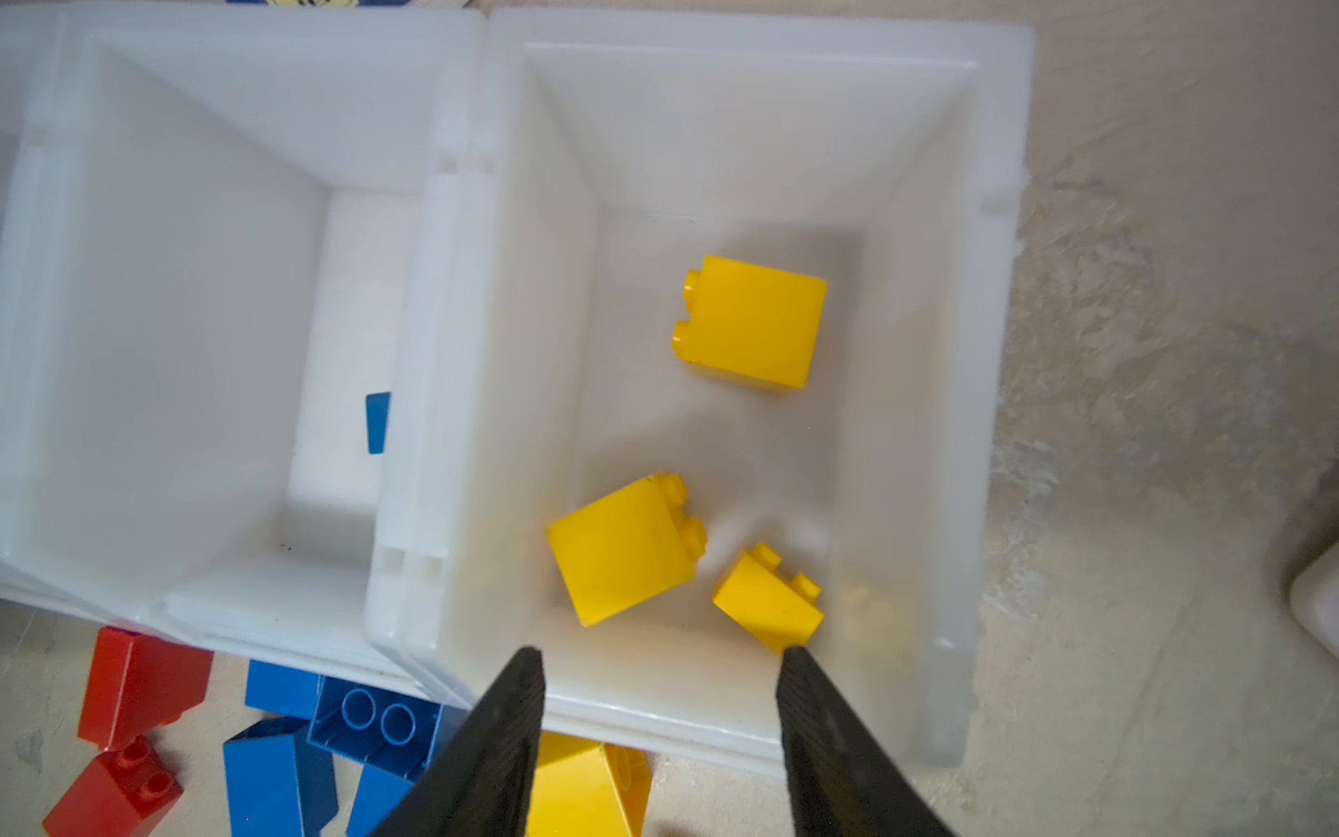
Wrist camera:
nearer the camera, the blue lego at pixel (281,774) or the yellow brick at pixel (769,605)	the yellow brick
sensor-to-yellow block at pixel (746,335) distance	0.146 metres
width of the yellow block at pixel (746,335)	0.040 metres
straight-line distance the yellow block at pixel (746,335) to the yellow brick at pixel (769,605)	0.083 metres
